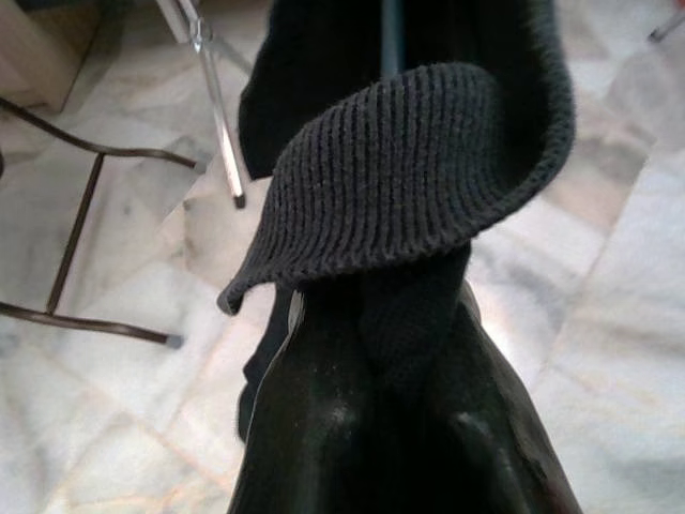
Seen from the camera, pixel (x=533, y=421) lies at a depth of 55mm.
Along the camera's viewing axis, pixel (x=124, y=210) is 1022mm out.
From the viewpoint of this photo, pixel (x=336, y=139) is 63mm away.
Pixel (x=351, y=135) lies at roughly 62mm from the camera.
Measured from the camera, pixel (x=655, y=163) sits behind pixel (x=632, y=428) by 223mm.
